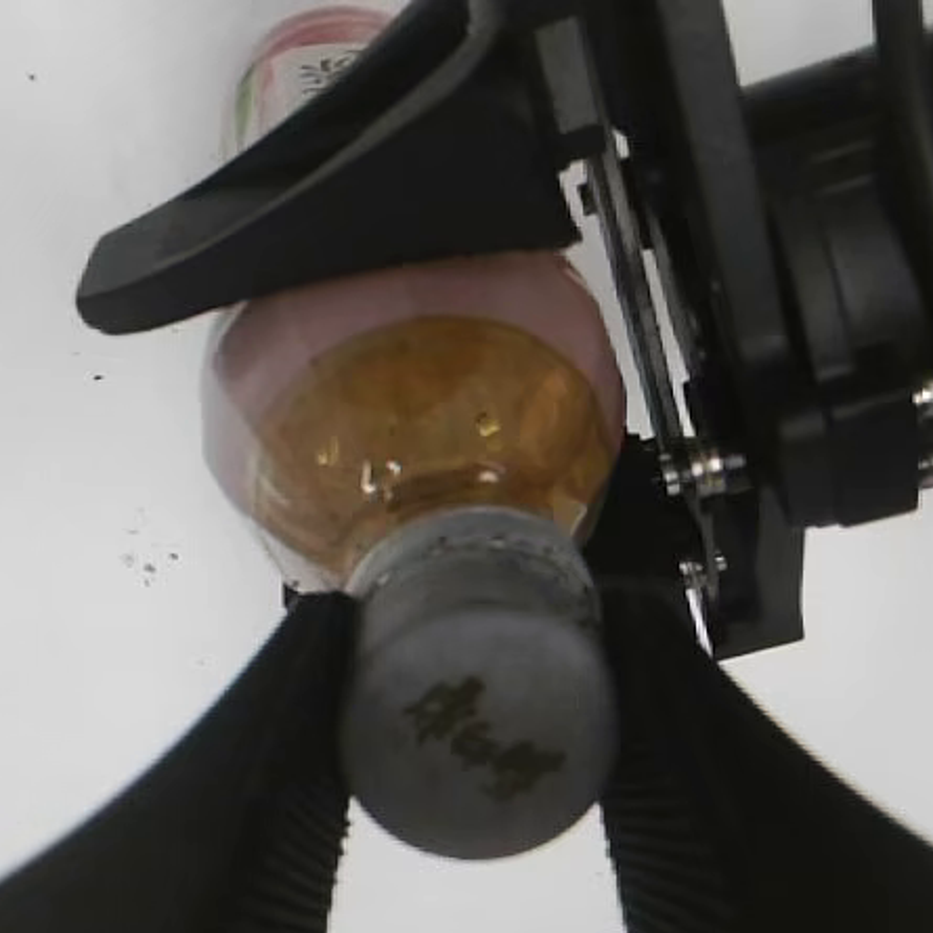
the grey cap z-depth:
0.102 m
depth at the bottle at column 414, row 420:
0.127 m
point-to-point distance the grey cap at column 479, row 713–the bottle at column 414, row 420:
0.040 m
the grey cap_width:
0.026 m
